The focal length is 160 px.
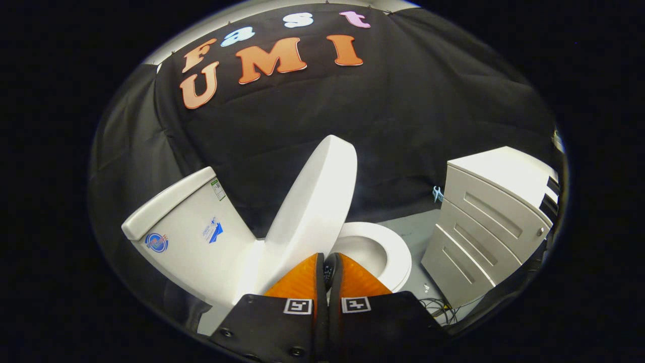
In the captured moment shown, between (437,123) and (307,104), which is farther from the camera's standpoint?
(437,123)

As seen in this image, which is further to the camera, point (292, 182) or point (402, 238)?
point (292, 182)

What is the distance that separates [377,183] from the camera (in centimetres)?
112.8

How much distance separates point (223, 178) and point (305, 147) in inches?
25.08

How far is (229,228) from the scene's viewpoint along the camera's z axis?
41.8cm

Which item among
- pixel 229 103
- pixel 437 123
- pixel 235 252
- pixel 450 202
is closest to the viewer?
pixel 235 252

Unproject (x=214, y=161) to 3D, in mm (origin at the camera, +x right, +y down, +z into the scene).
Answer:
(-781, -214, 944)

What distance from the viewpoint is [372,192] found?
1.161 meters

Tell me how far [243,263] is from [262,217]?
833 millimetres

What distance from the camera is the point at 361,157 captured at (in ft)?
3.363

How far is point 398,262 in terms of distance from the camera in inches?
13.15

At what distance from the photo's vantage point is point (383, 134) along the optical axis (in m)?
0.967

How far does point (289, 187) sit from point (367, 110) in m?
0.757

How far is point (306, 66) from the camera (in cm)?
71.1

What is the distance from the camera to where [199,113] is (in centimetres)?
74.3

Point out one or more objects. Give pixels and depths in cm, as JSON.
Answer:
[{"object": "seat", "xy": [390, 247], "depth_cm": 38.6}]

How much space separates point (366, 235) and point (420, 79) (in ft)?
3.971

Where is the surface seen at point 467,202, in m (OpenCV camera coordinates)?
(0.413, 0.049, 0.355)
